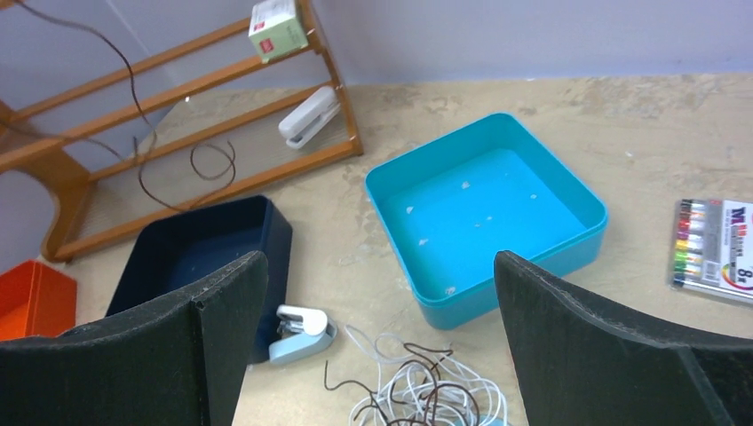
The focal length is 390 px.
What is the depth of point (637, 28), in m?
0.458
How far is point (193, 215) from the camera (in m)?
0.483
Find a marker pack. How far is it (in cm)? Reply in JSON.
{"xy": [712, 241], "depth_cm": 33.2}
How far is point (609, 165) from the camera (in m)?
0.423
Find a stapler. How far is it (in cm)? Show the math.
Location: (306, 326)
Edges: (300, 359), (307, 308)
Apparent size = sqrt((307 - 300)^2 + (359 - 308)^2) = 51 px
Real size: about 4.9 cm
Distance from the camera = focal length * real size / apparent size = 390 * 4.9 / 51 = 37.5 cm
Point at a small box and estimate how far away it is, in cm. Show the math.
Location: (275, 30)
Edges: (248, 37), (298, 21)
Apparent size = sqrt((298 - 248)^2 + (37 - 21)^2) = 52 px
Real size: about 5.6 cm
Distance from the camera = focal length * real size / apparent size = 390 * 5.6 / 52 = 42.0 cm
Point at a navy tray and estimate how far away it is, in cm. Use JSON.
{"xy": [189, 243], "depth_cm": 52.2}
